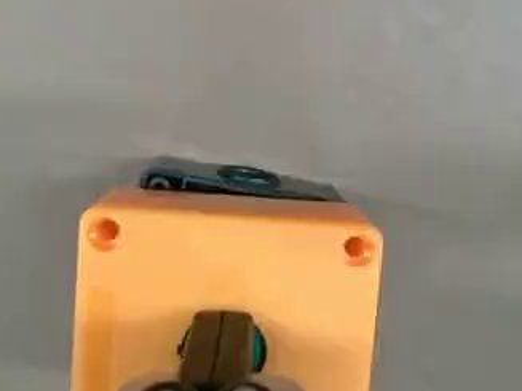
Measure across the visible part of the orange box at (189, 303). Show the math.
Real size: about 7.8 cm
Edge pixels: (77, 297), (375, 314)
Size in the image = sqrt((375 - 77)^2 + (314 - 297)^2) = 298 px
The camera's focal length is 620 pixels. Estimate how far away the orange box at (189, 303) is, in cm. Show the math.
Distance from the camera = focal length * real size / size in the image = 620 * 7.8 / 298 = 16.2 cm
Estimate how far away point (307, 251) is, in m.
0.16
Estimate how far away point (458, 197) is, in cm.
23.7
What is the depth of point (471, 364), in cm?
24.5
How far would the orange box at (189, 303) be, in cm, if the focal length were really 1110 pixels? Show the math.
Distance from the camera = focal length * real size / size in the image = 1110 * 7.8 / 298 = 29.1 cm
